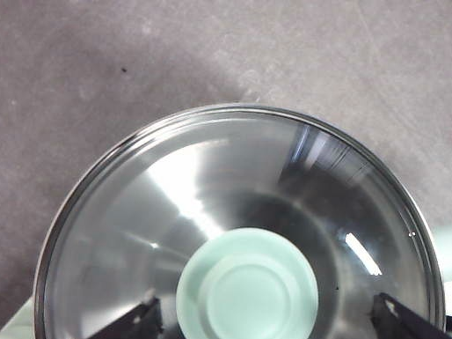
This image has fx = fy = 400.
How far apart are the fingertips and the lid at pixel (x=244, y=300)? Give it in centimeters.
1.1
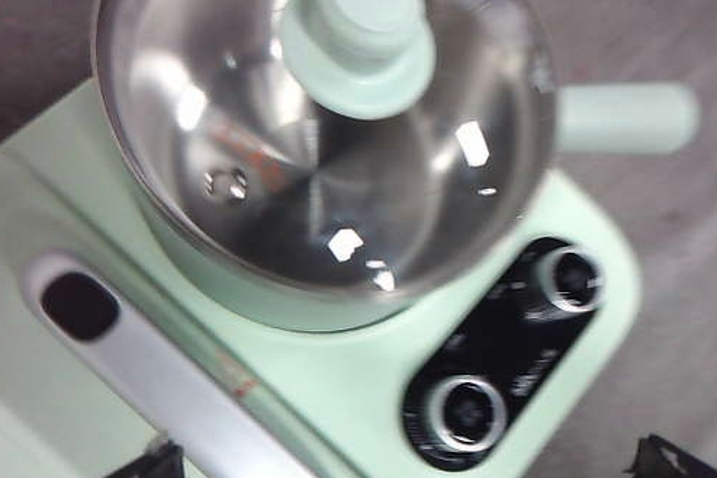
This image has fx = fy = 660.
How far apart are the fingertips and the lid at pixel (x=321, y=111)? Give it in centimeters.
13.0
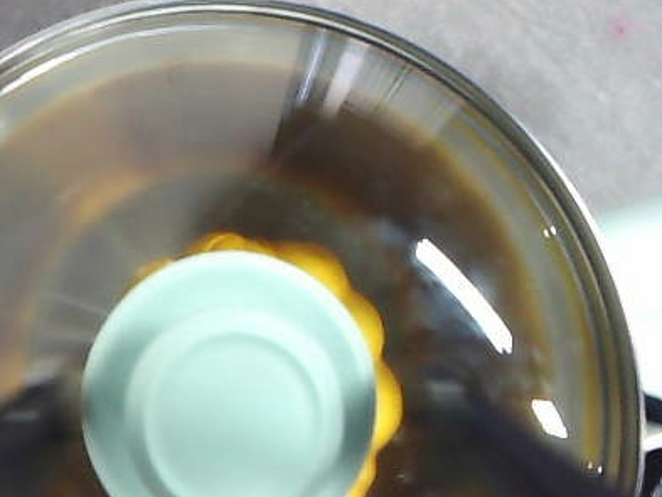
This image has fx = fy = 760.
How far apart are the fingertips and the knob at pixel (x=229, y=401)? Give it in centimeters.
2.1
